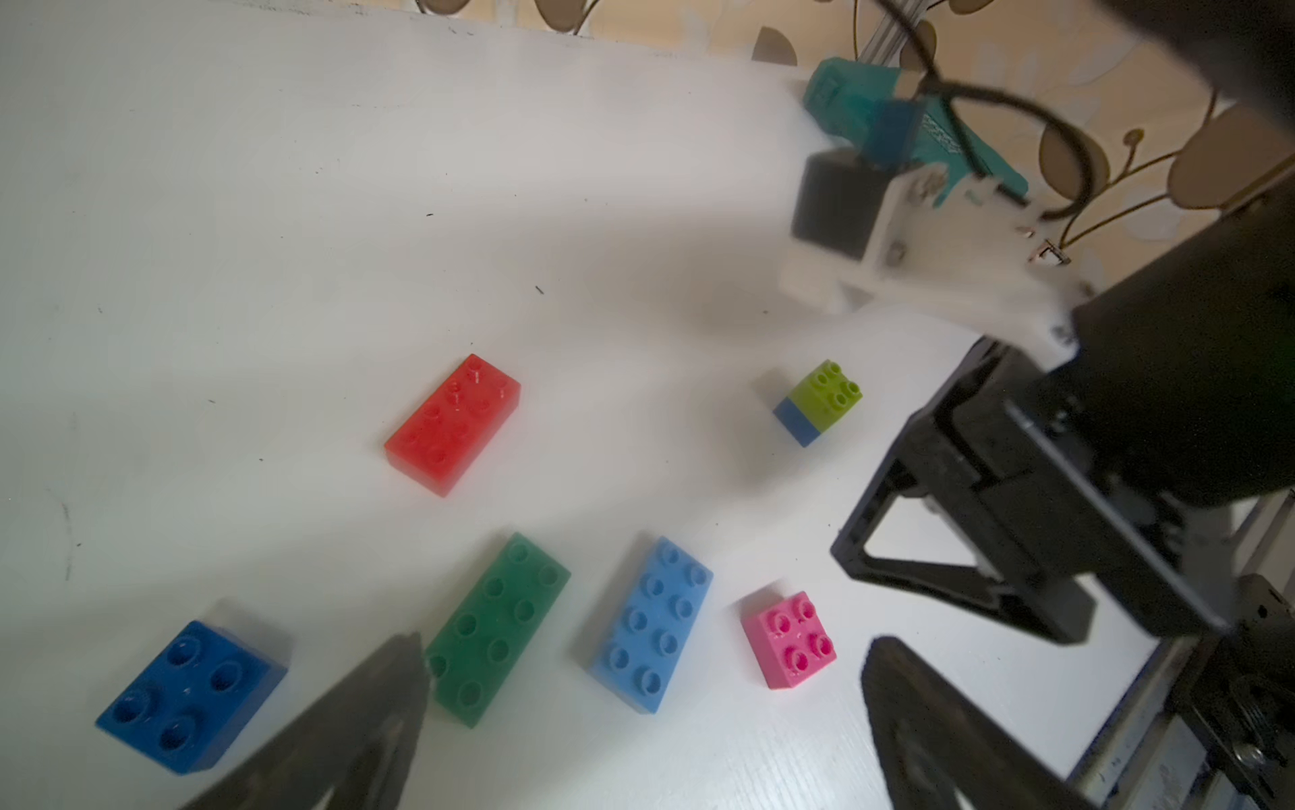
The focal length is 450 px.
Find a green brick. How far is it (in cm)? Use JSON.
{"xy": [474, 651], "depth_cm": 17.6}
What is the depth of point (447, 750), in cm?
17.6
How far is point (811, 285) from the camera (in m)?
0.164
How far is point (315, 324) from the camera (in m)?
0.243
